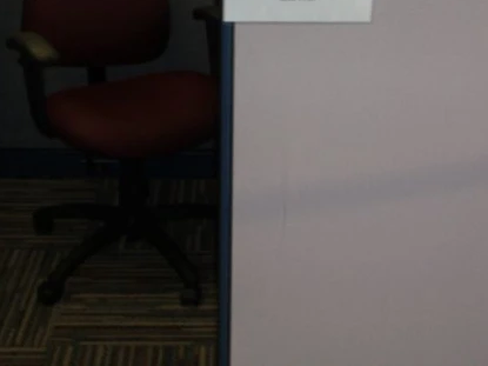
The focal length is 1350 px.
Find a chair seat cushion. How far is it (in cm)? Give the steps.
Pixel: (136, 114)
Edges: (49, 121), (216, 107)
Size in pixels = √((216 - 49)² + (121 - 107)²) = 168 px
Actual size ≈ 41.0 cm
Distance from the camera = focal length · actual size / size in pixels = 1350 · 41.0 / 168 = 329.5 cm
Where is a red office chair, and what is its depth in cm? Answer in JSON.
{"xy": [95, 35], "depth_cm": 345.6}
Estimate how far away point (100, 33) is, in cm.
346.0
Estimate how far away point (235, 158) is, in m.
2.16
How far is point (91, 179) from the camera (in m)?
3.95
